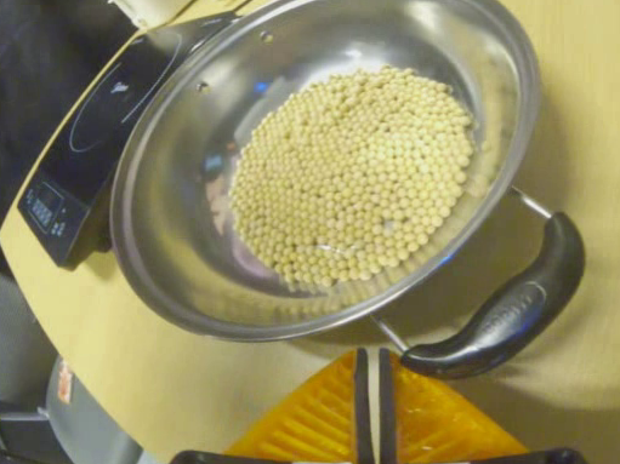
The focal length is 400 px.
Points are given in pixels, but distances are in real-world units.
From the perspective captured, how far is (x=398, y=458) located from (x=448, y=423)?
0.022 m

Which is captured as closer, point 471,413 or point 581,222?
point 471,413

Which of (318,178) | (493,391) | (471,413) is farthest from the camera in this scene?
(318,178)

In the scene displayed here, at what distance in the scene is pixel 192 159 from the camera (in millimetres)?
288

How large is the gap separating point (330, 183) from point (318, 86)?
0.319 feet

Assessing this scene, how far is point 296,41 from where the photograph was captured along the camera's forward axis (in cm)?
27.3

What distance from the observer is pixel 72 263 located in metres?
0.305

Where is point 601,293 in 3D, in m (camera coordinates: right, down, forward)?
(0.144, 0.040, 0.154)

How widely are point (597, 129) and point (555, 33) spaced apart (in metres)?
0.116

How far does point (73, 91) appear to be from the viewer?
77.2 centimetres

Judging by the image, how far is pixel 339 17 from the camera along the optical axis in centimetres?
25.1

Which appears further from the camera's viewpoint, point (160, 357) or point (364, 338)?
point (160, 357)

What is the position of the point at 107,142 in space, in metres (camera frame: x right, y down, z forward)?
(-0.207, -0.095, 0.344)

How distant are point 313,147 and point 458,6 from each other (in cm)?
14.3

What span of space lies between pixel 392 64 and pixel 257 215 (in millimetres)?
155

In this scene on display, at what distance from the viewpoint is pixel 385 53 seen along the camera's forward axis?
249 mm

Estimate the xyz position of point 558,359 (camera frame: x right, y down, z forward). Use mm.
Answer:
(118, 75, 153)

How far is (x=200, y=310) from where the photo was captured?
19.3 centimetres

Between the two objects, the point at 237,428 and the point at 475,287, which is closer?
the point at 475,287

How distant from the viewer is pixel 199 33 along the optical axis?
1.221 feet

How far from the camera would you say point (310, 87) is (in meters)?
0.281

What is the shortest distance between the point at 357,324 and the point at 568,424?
13.1 cm

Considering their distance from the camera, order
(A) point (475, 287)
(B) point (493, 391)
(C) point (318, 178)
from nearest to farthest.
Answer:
(B) point (493, 391), (A) point (475, 287), (C) point (318, 178)
